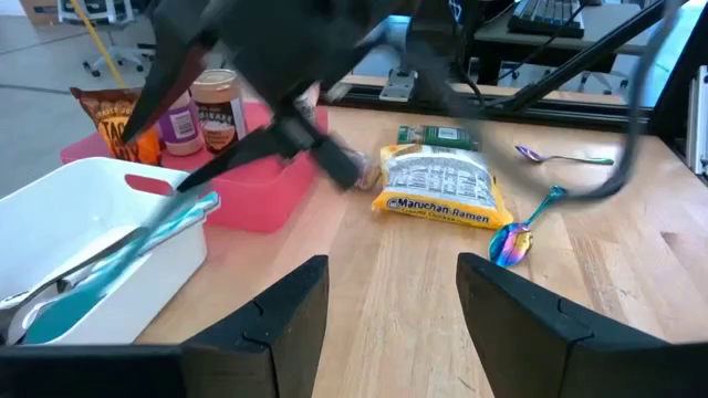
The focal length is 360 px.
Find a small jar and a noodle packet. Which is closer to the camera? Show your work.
Small jar: at (180, 134), depth ≈ 48.3 cm
Noodle packet: at (440, 187), depth ≈ 37.6 cm
Comparison: 37.6 < 48.3
Closer: noodle packet
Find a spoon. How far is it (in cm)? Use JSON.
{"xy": [512, 239], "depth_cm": 33.7}
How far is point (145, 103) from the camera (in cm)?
20.5
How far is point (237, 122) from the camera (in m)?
0.45
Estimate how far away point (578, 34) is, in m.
0.75
